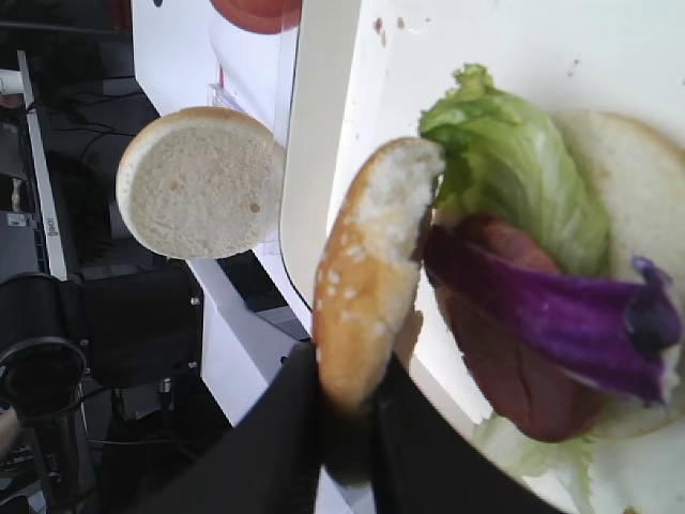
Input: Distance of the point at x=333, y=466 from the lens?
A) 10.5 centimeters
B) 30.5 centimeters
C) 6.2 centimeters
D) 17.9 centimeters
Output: A) 10.5 centimeters
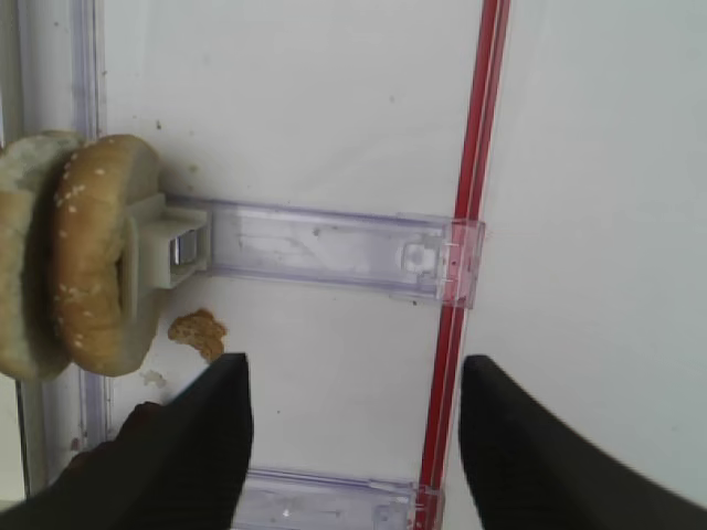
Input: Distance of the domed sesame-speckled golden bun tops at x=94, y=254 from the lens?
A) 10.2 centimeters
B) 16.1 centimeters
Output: B) 16.1 centimeters
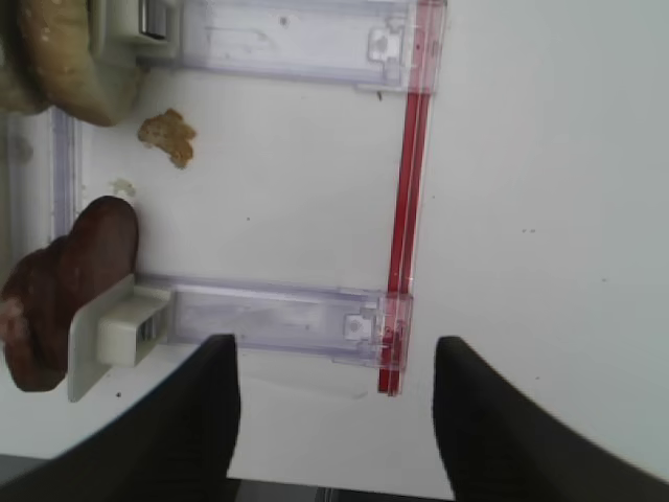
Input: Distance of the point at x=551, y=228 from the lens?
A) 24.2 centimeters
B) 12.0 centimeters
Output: A) 24.2 centimeters
